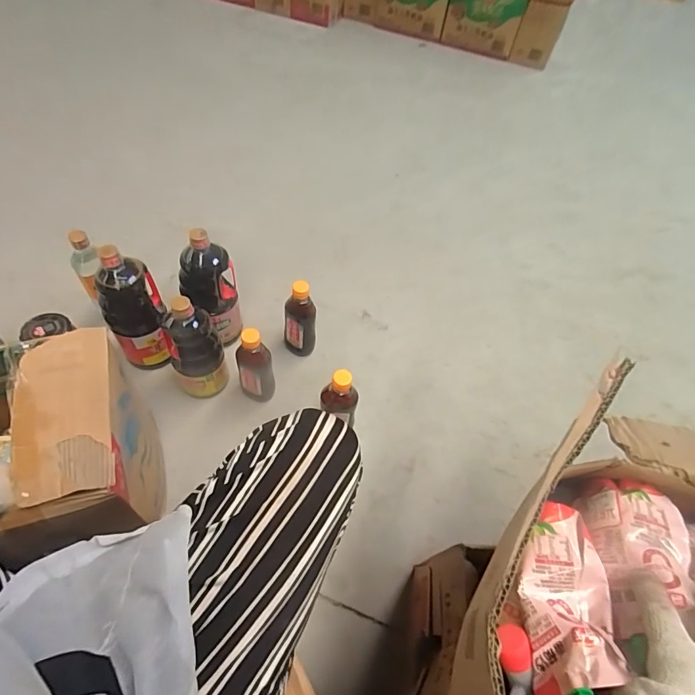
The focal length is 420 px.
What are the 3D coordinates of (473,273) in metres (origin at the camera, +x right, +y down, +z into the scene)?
(0.362, -0.213, 1.202)

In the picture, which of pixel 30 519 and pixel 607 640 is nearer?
pixel 607 640

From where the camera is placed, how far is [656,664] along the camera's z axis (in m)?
0.282

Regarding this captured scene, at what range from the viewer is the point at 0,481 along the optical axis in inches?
18.34

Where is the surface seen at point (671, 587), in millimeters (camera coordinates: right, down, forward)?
(260, 193, 336)

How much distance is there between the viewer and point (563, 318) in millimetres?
1108

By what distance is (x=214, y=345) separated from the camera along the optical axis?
800 millimetres

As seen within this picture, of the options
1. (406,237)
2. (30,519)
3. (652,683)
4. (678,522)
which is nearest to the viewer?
(652,683)

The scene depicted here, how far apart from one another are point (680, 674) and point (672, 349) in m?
1.051

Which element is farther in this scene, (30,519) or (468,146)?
(468,146)

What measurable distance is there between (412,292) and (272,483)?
0.797m

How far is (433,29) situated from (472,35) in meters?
0.188

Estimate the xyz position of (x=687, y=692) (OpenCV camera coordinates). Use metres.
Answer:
(0.213, 0.216, 0.262)

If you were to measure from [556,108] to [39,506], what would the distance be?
2149mm

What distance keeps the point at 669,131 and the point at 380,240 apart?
145.3cm

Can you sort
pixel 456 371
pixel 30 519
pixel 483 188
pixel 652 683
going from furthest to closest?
1. pixel 483 188
2. pixel 456 371
3. pixel 30 519
4. pixel 652 683

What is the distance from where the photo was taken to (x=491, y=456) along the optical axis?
34.95 inches

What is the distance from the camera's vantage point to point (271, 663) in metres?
0.374

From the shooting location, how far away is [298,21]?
204.4 cm

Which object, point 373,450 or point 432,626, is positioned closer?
point 432,626

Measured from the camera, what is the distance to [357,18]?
2.069 metres

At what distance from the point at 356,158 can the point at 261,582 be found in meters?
1.473

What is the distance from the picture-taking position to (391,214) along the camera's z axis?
128.6cm
